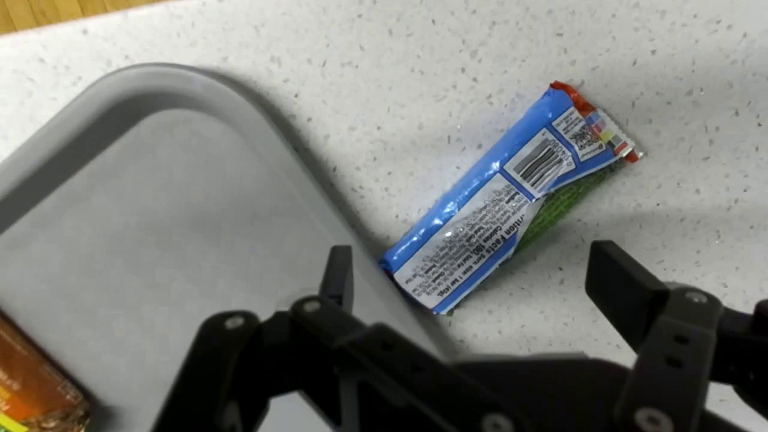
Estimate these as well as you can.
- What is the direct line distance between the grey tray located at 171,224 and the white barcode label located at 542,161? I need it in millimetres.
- 182 mm.
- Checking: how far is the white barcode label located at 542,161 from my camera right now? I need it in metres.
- 0.186 m.
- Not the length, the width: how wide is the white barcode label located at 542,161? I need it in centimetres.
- 2.3 cm.
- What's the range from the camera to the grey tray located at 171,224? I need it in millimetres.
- 223 mm.
